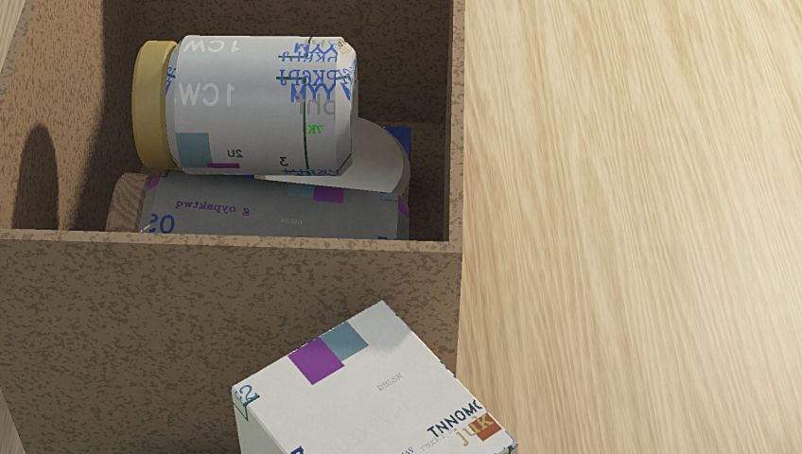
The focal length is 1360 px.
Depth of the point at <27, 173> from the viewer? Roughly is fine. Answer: I'd estimate 0.61 metres.
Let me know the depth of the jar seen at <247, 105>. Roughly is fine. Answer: It's roughly 0.60 metres from the lens.
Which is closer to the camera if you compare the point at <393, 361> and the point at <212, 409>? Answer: I'd say the point at <393, 361>.
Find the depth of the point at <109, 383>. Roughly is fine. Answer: I'd estimate 0.59 metres.
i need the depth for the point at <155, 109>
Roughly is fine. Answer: Maybe 0.60 metres.
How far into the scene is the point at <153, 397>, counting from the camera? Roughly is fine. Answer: I'd estimate 0.60 metres.
